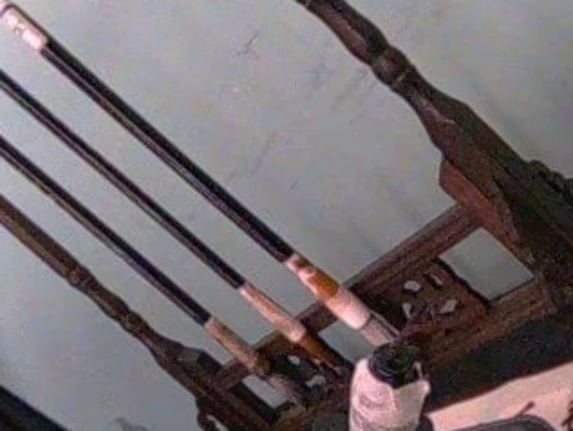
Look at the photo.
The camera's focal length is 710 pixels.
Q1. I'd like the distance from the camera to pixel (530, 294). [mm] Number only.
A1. 279

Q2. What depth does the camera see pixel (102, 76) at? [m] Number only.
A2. 0.488

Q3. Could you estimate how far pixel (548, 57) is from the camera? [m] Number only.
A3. 0.334

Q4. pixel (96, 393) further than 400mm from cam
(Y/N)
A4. Y

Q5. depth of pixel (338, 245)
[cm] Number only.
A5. 49.2

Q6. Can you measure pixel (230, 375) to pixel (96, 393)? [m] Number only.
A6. 0.501

